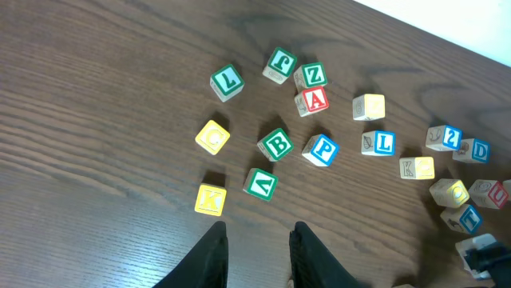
i need the depth for the red-faced cube @ 311,100
I need it in centimeters.
Looks like 32.5 centimeters.

Needed: the hand-frame displacement taking the fingertips to the green-faced cube @ 226,81. I need it in centimeters.
Roughly 3.7 centimeters left, 0.5 centimeters up and 23.5 centimeters forward.

Please report the distance between the fingertips and the yellow cube @ 211,138. I need it in centimeters.
The gap is 21.1 centimeters.

Which way, and how far, should the hand shift sideways to be centered on the red-faced cube @ 311,100, in centimeters?
Estimate: 6.8 centimeters right.

